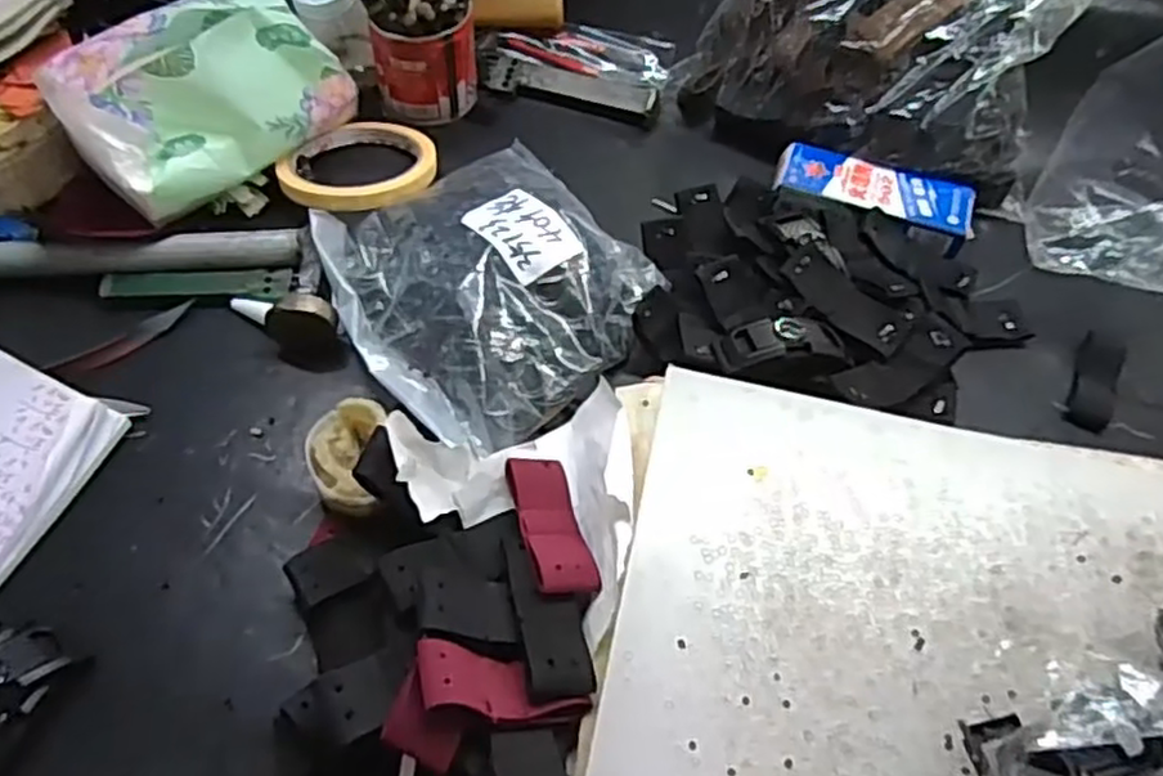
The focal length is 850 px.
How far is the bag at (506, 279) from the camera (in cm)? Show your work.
Edges: (313, 210), (538, 436)
Real size: about 16.4 cm
Apparent size = sqrt((538 - 313)^2 + (436 - 210)^2) = 319 px
Depth = focal length * real size / apparent size = 850 * 16.4 / 319 = 43.7 cm
